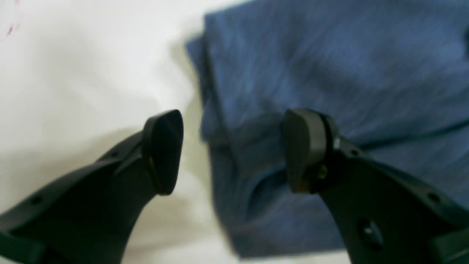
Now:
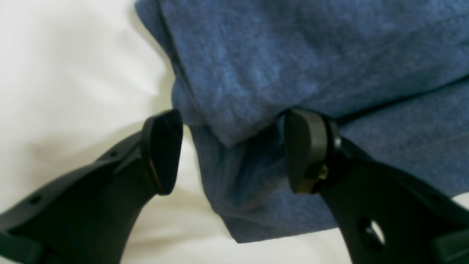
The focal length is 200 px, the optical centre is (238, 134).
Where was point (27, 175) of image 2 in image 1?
[28, 170]
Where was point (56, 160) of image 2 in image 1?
[64, 158]
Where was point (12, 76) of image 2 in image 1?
[43, 75]
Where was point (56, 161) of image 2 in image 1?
[63, 159]
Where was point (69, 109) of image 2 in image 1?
[91, 112]
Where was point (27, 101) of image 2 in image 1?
[52, 99]
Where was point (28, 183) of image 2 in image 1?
[27, 178]
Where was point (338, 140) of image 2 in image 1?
on the gripper
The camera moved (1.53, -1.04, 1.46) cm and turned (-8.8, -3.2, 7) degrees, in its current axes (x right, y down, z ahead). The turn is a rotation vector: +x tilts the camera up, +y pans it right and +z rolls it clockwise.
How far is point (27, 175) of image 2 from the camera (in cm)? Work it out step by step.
In image 1: (28, 170)
Lens distortion: too large to triangulate
Estimated depth ≈ 17.5 cm
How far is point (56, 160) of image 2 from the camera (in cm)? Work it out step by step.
In image 1: (64, 158)
Lens distortion: small
With the camera's turn undone = (64, 158) rotated by (8.8, 3.2, -7) degrees = (87, 146)
Disparity in x = 87 − 56 = 31 px
Pixels from centre = 87 − 238 = -151 px
Depth = (focal length × move right − pixels from centre × move ahead) ÷ disparity = (200 × 1.53 − (-151) × 1.46) ÷ 31 = (306 − (-220.46)) ÷ 31 = 526.46 ÷ 31 = 17.0 cm
